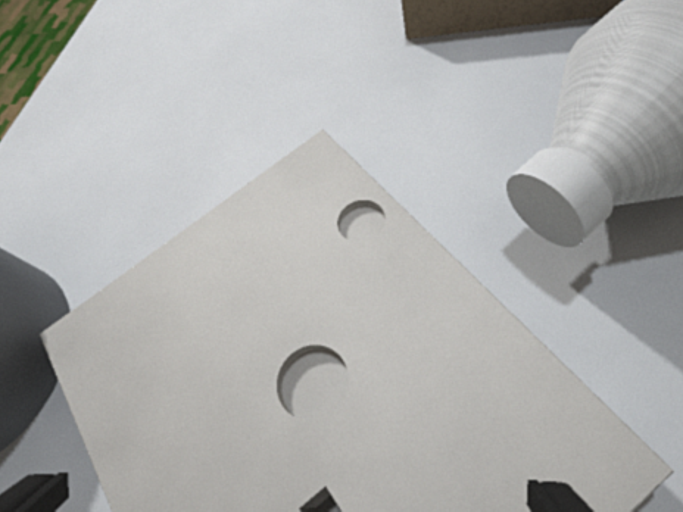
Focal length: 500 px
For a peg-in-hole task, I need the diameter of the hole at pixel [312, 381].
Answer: around 2.4 centimeters
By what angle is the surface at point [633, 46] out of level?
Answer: around 37 deg
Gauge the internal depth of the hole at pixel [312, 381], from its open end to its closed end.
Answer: around 0.6 centimeters
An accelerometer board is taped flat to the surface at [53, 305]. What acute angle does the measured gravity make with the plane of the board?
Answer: around 0 deg
